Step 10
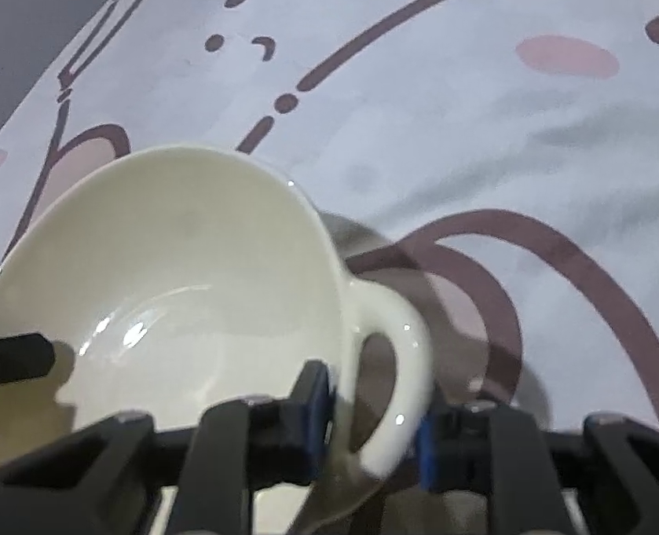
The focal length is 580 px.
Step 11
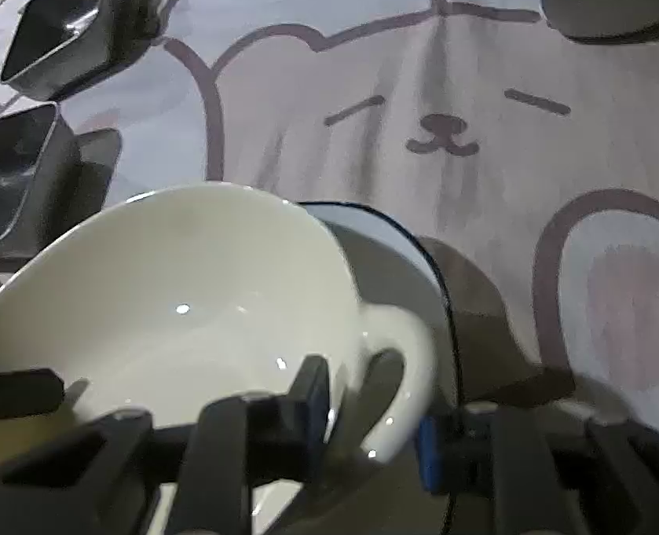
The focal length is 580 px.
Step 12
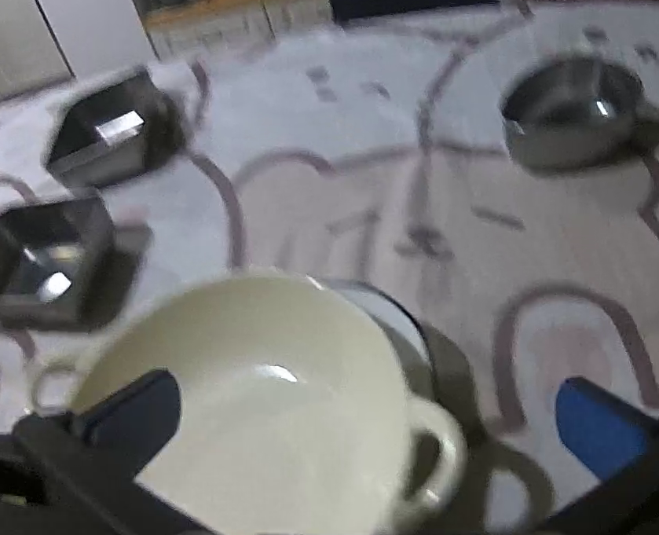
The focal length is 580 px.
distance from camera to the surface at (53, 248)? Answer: Approx. 466 millimetres
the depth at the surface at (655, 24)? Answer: Approx. 483 millimetres
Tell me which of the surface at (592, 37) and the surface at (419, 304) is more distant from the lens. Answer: The surface at (592, 37)
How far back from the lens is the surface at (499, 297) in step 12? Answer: Approx. 332 millimetres
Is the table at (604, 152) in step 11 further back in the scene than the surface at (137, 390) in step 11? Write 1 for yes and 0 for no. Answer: 1
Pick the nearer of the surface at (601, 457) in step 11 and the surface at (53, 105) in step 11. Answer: The surface at (601, 457) in step 11
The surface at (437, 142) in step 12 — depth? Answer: Approx. 438 millimetres
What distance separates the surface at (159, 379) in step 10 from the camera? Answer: Approx. 194 millimetres
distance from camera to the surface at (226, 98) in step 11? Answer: Approx. 352 millimetres
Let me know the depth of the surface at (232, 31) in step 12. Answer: Approx. 2164 millimetres
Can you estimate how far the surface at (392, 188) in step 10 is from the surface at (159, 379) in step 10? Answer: Approx. 123 millimetres
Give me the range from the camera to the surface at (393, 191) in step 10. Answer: Approx. 244 millimetres
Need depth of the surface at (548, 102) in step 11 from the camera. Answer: Approx. 275 millimetres
